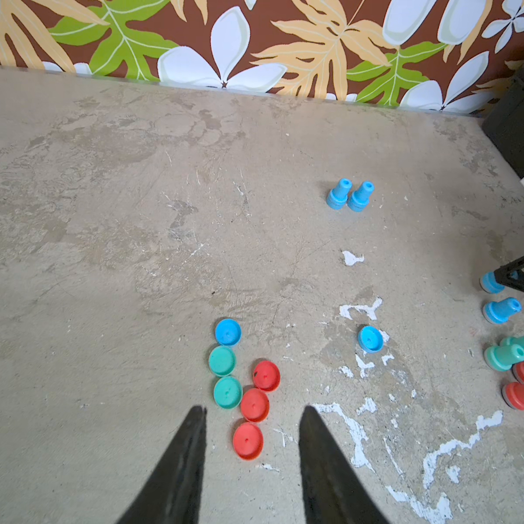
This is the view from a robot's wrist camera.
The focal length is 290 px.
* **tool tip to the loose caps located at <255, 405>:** 0.190 metres
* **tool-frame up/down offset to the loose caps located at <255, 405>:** down 0.147 metres
